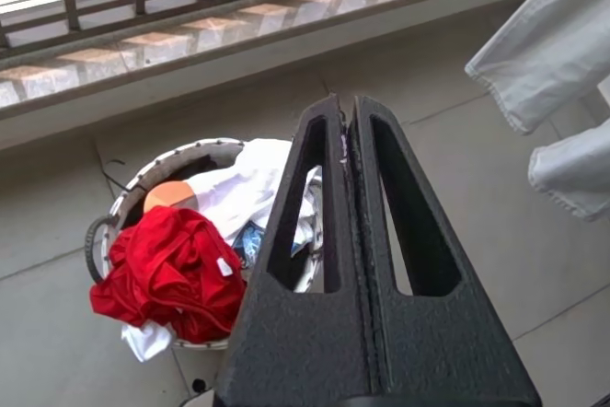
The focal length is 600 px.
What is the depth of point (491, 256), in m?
1.572
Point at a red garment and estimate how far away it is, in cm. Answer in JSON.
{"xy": [166, 285], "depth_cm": 91.3}
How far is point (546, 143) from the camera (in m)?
1.730
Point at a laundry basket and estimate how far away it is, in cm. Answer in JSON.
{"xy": [212, 152], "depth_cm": 113.5}
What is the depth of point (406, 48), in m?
1.725
